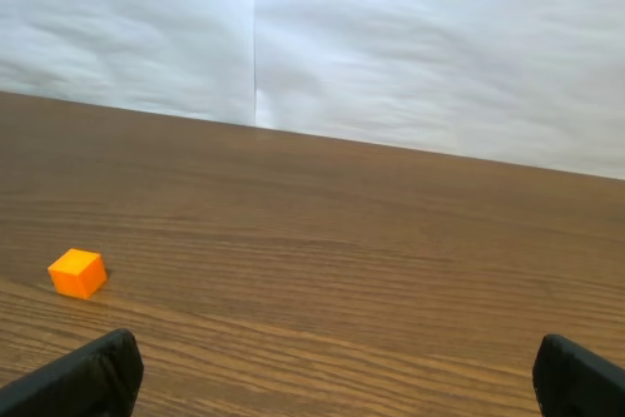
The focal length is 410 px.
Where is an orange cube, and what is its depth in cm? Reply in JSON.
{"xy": [77, 271], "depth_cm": 31.7}
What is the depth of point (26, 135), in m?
0.557
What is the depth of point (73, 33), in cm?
61.5
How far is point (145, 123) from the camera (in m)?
0.628
